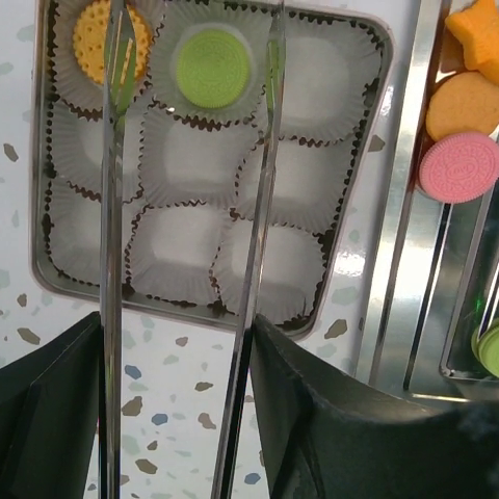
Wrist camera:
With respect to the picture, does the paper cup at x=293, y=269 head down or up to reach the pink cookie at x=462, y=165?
Up.
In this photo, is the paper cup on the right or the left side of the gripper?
Right.
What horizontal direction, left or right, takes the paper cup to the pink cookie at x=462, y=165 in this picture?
Right.
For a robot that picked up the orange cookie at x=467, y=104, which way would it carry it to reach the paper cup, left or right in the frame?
Left.
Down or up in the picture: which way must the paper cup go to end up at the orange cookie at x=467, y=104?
Up.
